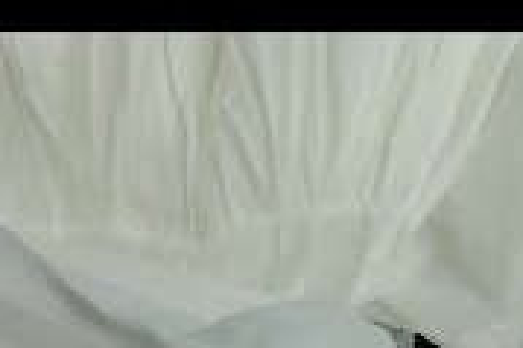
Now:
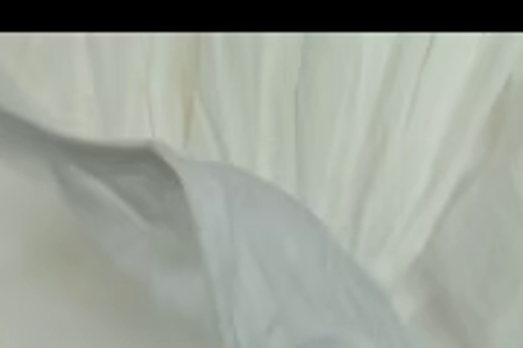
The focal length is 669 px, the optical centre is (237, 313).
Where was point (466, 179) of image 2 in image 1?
[480, 118]
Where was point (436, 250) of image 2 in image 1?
[448, 191]
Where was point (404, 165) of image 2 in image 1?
[421, 99]
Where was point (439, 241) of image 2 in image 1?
[451, 181]
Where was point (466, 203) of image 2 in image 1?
[479, 142]
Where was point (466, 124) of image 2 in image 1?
[483, 61]
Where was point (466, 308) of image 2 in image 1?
[477, 248]
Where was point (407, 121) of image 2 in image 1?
[427, 52]
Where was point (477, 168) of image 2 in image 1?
[492, 106]
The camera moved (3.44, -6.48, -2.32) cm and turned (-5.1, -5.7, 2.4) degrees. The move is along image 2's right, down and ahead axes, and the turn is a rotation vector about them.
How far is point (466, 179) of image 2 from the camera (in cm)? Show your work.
Match in image 1: (480, 118)
Lens distortion: small
Corrected for the turn = (480, 118) rotated by (5.1, 5.7, -2.4) degrees = (557, 29)
Shift in y = 29 - 179 = -150 px
Pixels from centre = 29 - 313 = -284 px
Depth = (focal length * move down - pixels from centre * move ahead) / shift = (669 * (-6.48) - (-284) * (-2.32)) / (-150) = (-4335.12 - 658.88) / (-150) = -4994 / (-150) = 33.3 cm
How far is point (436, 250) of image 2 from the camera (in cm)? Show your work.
Match in image 1: (448, 191)
Lens distortion: small
Corrected for the turn = (448, 191) rotated by (5.1, 5.7, -2.4) degrees = (522, 112)
Shift in y = 112 - 250 = -138 px
Pixels from centre = 112 - 313 = -201 px
Depth = (focal length * move down - pixels from centre * move ahead) / shift = (669 * (-6.48) - (-201) * (-2.32)) / (-138) = (-4335.12 - 466.32) / (-138) = -4801.44 / (-138) = 34.8 cm
